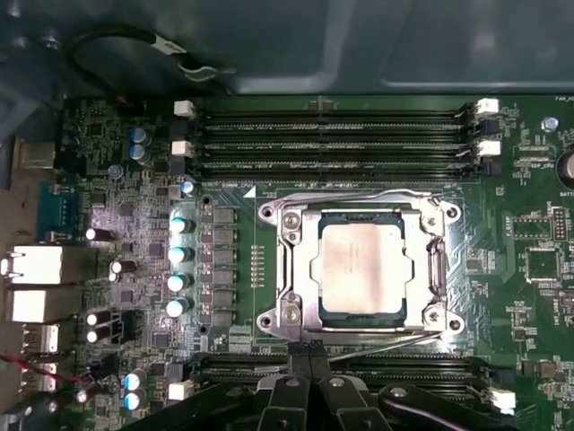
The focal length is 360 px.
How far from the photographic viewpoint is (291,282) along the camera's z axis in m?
0.176

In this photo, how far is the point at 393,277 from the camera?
0.563 ft

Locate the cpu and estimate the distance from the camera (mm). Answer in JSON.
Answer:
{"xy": [363, 270], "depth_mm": 172}

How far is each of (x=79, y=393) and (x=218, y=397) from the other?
106 mm

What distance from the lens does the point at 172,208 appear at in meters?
0.186

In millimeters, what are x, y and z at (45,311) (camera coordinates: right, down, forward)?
(-107, 41, 158)

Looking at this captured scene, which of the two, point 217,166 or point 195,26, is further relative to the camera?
point 217,166

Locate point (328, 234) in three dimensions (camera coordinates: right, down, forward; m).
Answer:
(0.021, 0.008, 0.175)

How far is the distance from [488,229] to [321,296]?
0.092 metres

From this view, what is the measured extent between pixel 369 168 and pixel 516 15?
83 mm

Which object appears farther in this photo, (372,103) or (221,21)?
(372,103)

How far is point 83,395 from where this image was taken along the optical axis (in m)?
0.169

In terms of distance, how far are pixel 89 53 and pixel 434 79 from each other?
6.25 inches

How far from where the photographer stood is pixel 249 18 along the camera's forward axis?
0.438 feet

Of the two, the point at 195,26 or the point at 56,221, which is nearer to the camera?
the point at 195,26

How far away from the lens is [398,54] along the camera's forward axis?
154mm

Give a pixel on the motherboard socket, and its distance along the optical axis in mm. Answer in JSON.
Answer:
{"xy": [289, 270], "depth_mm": 177}

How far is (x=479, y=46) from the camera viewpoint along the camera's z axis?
147mm

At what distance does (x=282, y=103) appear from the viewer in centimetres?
18.8
